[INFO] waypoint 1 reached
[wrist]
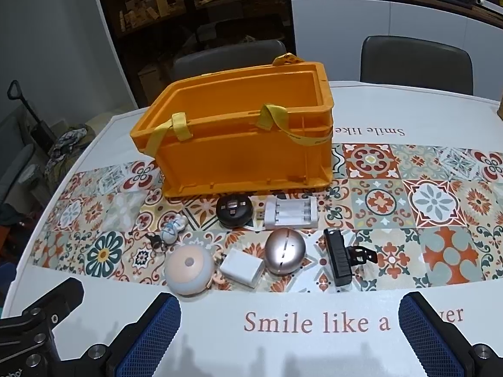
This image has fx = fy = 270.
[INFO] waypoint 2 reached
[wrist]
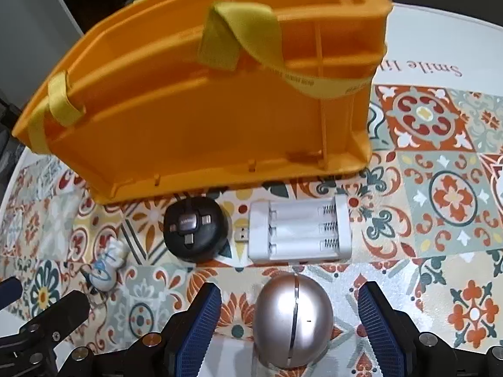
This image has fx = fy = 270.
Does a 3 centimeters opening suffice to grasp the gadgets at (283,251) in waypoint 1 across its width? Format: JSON {"answer": false}
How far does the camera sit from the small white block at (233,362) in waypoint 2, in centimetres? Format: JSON {"answer_cm": 15.3}
